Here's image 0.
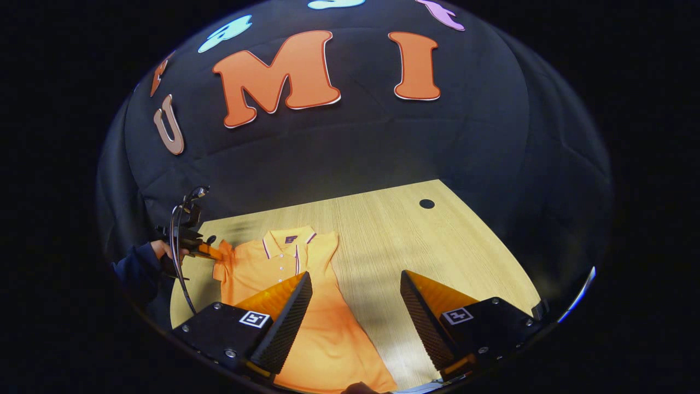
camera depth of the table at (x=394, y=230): 0.479 metres.
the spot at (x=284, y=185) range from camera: 0.576 metres.
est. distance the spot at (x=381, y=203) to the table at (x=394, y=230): 0.143 metres.
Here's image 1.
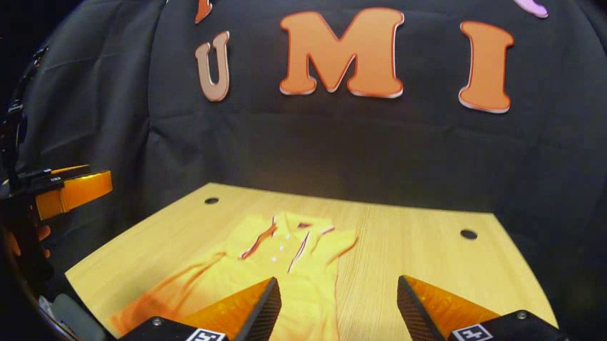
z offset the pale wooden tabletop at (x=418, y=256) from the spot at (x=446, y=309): 0.345 metres.
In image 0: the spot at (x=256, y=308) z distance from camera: 0.078 metres.
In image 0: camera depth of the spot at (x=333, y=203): 0.630 metres.
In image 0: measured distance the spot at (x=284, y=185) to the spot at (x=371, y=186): 0.315 metres.
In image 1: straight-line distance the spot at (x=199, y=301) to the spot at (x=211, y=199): 0.506 metres.
